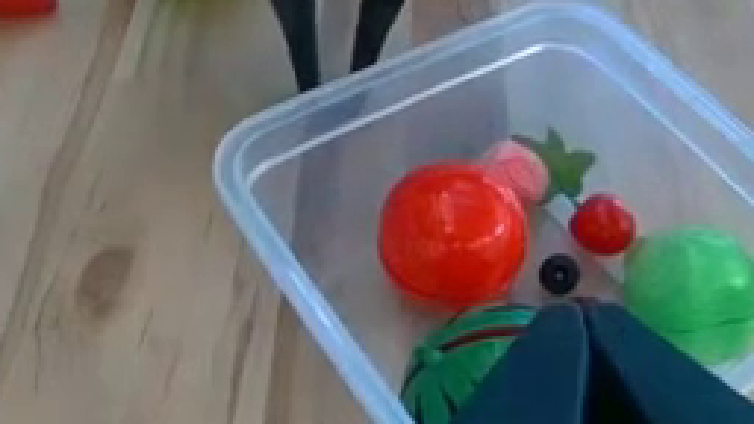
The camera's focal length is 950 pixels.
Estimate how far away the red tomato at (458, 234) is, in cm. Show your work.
Physical size ~ 5.2 cm
Edge pixels: (381, 234), (525, 234)
Size in the image = 525 - 381 = 144 px
Depth = focal length * physical size / size in the image = 950 * 5.2 / 144 = 34.3 cm
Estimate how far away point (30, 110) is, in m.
0.41
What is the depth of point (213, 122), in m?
0.41
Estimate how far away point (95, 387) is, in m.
0.33
